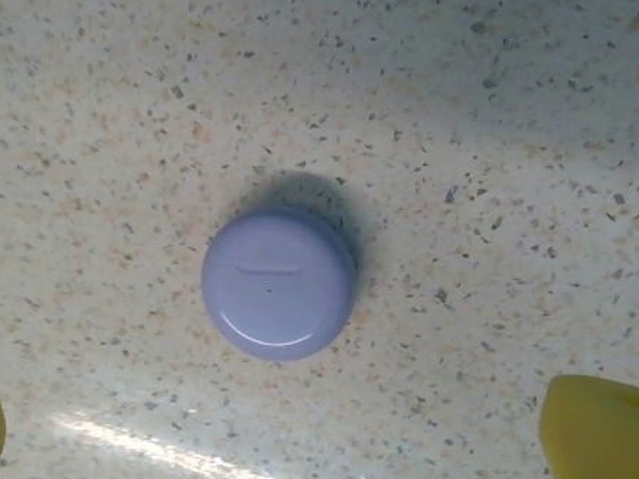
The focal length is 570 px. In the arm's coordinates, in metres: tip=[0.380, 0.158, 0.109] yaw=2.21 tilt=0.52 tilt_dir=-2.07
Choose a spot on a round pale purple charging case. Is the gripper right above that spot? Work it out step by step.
Round pale purple charging case: at (277, 269)
Spot straight below the gripper: (330, 312)
Gap right in the picture: about -0.016 m
Gap up in the picture: about 0.012 m
Picture right, in the arm's axes = (cos(yaw), sin(yaw)) = (cos(2.21), sin(2.21)) = (-0.597, 0.803)
Picture up, in the arm's axes = (-sin(yaw), cos(yaw)) = (-0.803, -0.597)
Move = gap right * picture right + gap up * picture up = -0.016 * (-0.597, 0.803) + 0.012 * (-0.803, -0.597) = (0.000, -0.020) m
Goal = tip + move = (0.380, 0.158) + (0.000, -0.020) = (0.380, 0.138) m
Length of the move = sqrt(0.000^2 + (-0.020)^2) = 0.02000 m
Lined up (within 0.02 m)? 0.02000 >= 0.02, so no
